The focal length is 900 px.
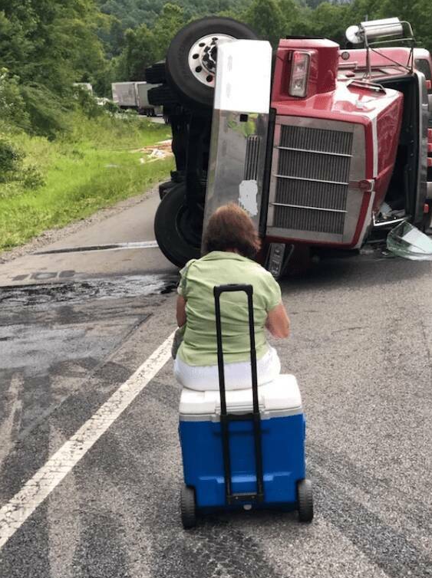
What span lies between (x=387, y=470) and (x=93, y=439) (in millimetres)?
1743

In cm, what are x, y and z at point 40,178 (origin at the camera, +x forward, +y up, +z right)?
(2367, 289, -461)

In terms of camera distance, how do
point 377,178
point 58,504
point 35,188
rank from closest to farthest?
point 58,504 → point 377,178 → point 35,188

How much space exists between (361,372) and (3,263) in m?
8.01

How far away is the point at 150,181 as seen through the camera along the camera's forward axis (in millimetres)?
26275

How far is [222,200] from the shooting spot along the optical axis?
29.6 ft

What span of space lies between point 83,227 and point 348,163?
8.76m

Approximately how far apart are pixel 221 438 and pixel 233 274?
2.46 ft

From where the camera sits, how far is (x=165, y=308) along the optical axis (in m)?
9.17

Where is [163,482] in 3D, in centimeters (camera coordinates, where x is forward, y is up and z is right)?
(469, -100, -27)

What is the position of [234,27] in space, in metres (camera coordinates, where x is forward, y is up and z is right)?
(9.62, 2.79, 0.20)

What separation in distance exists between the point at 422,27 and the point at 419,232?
159ft

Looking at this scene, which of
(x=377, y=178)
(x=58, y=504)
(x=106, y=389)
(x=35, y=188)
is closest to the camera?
(x=58, y=504)

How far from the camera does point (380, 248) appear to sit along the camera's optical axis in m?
10.8

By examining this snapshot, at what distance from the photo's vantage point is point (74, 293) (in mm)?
10323

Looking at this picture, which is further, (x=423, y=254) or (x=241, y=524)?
(x=423, y=254)

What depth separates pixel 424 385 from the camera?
6.06 meters

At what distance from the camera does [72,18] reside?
42.4m

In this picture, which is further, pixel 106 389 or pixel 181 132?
pixel 181 132

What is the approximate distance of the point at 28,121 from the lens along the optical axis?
33.9m

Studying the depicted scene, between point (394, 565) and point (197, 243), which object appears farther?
point (197, 243)

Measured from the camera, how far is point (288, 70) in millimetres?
9216

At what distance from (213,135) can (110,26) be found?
5071 centimetres
